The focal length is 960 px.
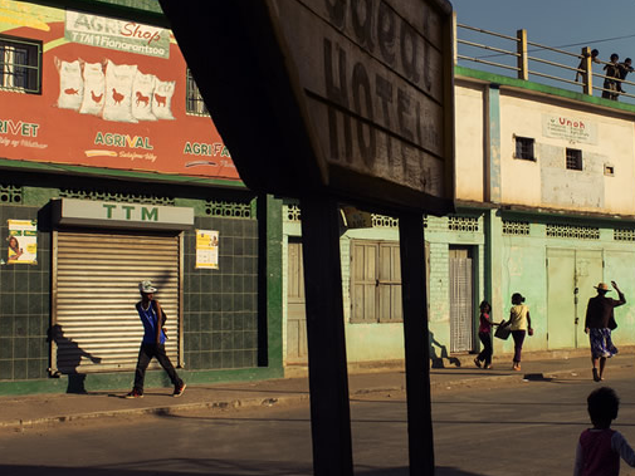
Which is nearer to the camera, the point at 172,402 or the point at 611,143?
the point at 172,402

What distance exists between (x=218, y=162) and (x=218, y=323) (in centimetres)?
297

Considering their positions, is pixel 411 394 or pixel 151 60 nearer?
pixel 411 394

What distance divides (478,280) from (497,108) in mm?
4211

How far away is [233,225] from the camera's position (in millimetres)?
18201

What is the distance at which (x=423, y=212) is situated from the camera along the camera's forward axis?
10.9ft

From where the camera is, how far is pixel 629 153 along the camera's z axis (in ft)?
86.7

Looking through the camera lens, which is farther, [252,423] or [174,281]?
[174,281]

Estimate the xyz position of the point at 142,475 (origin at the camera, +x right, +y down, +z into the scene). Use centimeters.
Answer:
(-152, 208, 854)

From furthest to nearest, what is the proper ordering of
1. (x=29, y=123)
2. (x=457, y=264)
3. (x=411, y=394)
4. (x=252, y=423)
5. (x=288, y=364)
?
1. (x=457, y=264)
2. (x=288, y=364)
3. (x=29, y=123)
4. (x=252, y=423)
5. (x=411, y=394)

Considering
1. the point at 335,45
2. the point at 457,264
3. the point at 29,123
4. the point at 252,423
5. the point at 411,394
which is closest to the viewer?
the point at 335,45

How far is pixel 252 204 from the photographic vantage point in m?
18.5

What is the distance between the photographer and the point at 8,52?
1602 centimetres

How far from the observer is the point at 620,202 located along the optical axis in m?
26.1

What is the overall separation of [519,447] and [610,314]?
7940 mm

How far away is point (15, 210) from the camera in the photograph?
1577 centimetres

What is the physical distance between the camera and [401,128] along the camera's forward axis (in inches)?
117

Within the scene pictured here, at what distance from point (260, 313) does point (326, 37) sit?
16214mm

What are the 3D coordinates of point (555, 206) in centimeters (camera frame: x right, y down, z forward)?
(612, -81, 2435)

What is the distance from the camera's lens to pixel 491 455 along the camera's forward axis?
909cm

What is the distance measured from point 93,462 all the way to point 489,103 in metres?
15.8

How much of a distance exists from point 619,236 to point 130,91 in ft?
49.6

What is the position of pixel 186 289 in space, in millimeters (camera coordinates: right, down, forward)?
(-2343, 928, 17498)
